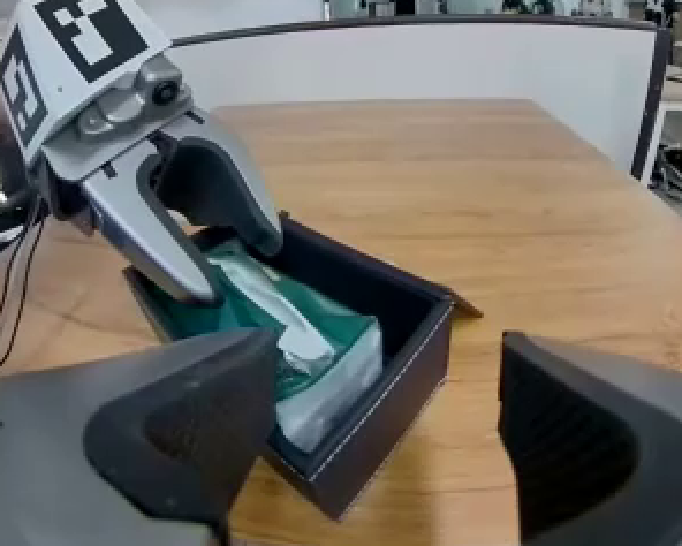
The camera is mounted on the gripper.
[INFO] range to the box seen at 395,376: 7.1 in
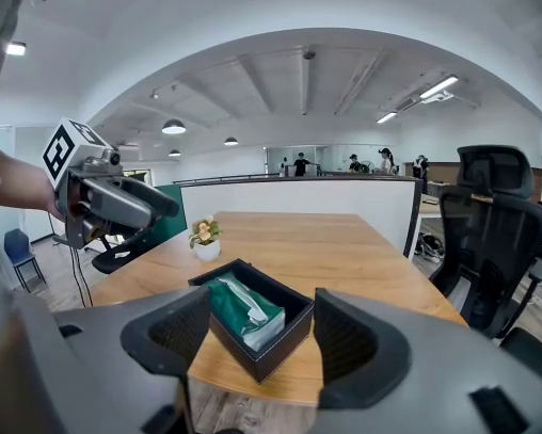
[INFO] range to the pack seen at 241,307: 9.5 in
